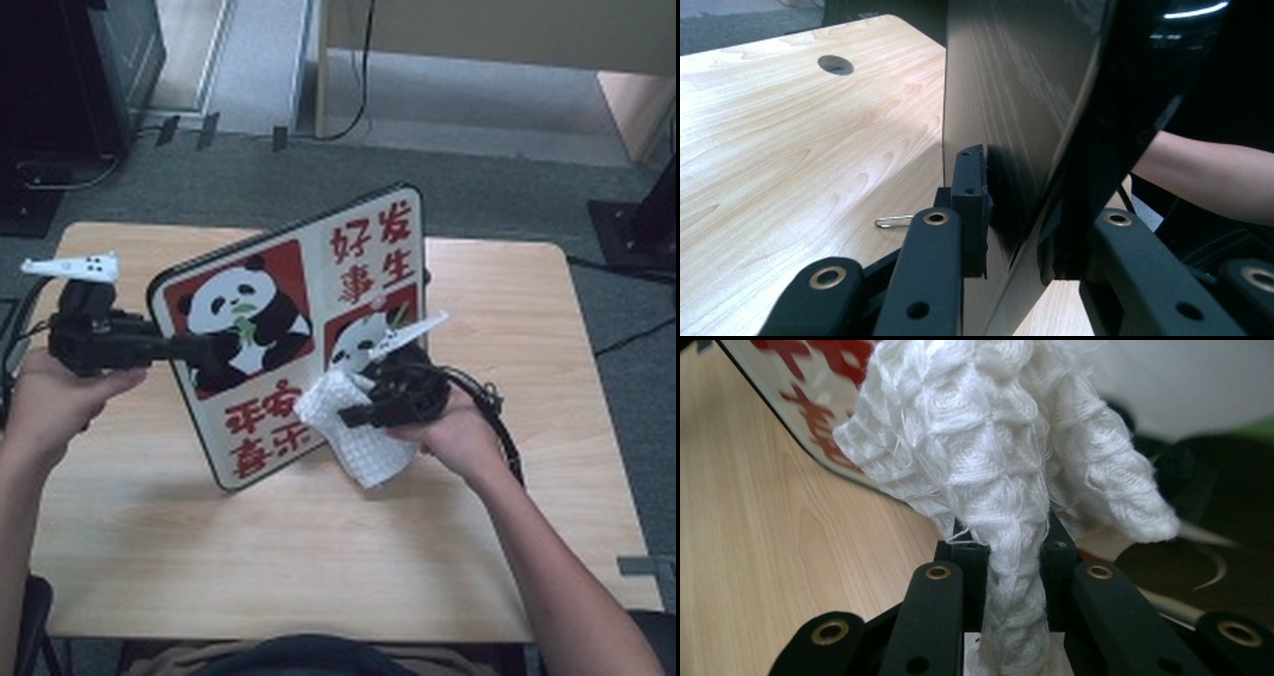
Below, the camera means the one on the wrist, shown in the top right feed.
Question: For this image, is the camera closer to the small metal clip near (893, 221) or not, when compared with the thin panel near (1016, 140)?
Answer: No

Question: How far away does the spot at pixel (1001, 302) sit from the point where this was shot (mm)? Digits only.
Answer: 92

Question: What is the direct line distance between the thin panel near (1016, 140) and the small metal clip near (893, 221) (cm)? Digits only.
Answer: 26.2

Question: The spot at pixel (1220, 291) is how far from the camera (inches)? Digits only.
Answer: 2.4

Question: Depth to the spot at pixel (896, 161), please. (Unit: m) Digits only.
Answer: 0.371

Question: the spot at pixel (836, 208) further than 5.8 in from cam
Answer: Yes

